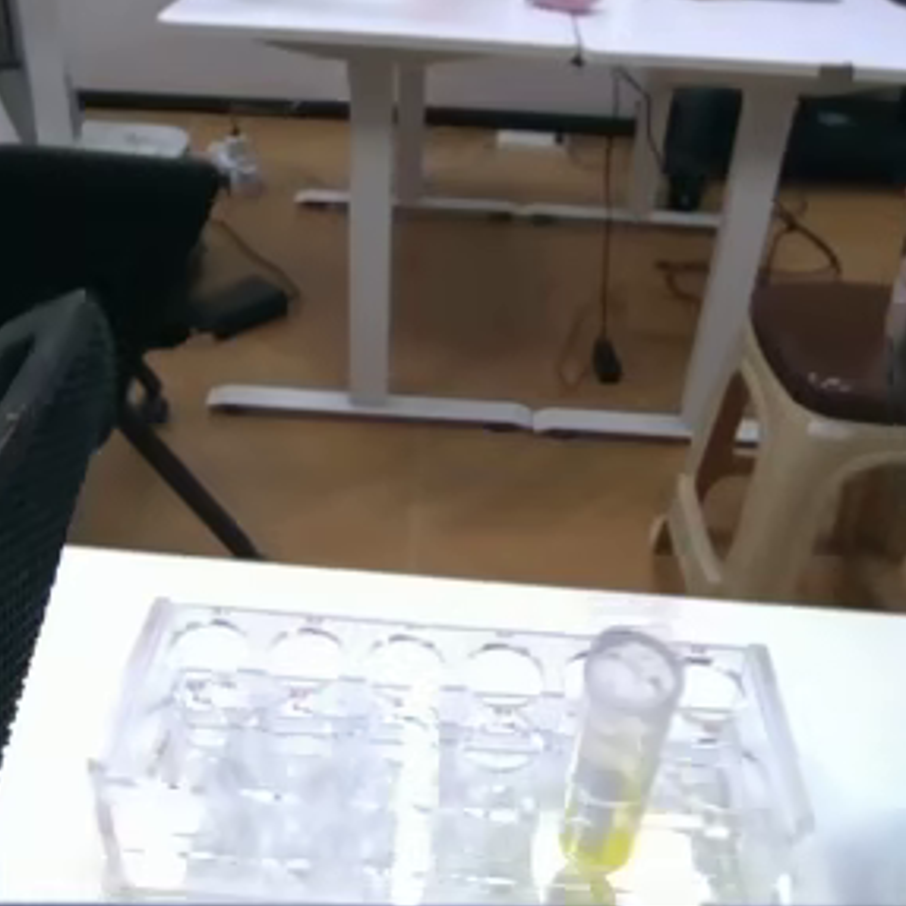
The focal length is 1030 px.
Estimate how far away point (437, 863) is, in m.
0.362
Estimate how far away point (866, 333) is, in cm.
124.2
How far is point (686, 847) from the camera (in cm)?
35.9
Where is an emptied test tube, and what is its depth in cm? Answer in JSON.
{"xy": [632, 664], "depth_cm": 31.7}
